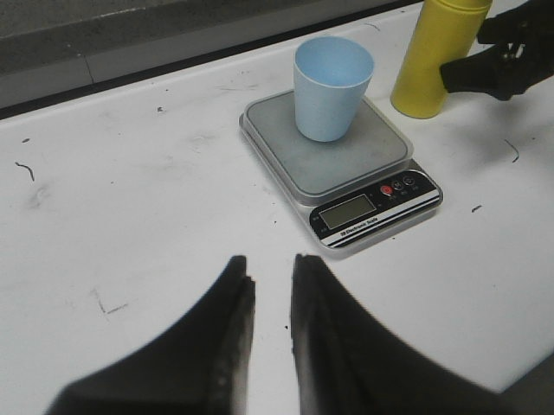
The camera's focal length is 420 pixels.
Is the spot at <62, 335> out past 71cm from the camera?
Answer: no
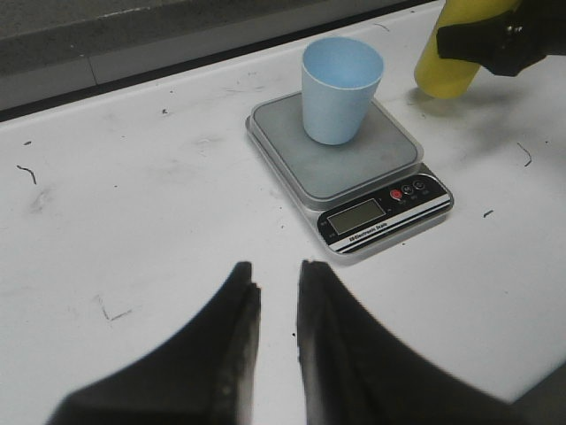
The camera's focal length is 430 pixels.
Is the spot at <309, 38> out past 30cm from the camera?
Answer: yes
